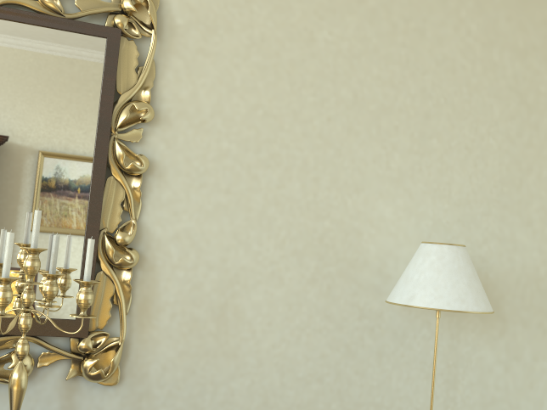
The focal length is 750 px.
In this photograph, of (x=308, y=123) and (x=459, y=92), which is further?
(x=459, y=92)

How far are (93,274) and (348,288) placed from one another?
0.98 metres

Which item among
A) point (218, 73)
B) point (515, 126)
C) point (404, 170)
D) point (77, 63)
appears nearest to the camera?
point (77, 63)

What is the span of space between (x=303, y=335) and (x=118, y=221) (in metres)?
0.82

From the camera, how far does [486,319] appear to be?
3134mm

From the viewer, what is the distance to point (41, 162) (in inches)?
97.1

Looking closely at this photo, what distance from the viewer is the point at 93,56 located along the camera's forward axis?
2.53 m

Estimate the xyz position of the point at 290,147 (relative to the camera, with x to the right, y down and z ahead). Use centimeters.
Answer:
(7, -22, 284)

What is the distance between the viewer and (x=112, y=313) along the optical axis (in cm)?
259

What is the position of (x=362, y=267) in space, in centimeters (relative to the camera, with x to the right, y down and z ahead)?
(35, 24, 293)

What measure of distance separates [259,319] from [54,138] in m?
0.97

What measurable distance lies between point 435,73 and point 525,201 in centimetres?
69

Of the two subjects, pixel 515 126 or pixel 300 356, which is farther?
pixel 515 126

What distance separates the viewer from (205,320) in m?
2.71

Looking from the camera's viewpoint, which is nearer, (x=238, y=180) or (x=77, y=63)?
(x=77, y=63)

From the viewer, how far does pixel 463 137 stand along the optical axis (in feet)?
10.2

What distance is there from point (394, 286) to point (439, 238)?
281 mm

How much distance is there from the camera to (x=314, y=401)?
285 cm

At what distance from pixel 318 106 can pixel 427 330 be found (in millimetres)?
1001

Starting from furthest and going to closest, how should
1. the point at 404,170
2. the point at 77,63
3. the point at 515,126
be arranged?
the point at 515,126 → the point at 404,170 → the point at 77,63

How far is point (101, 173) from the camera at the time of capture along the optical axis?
253 centimetres

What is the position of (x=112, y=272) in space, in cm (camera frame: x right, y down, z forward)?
(-54, 23, 255)

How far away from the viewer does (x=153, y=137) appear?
104 inches
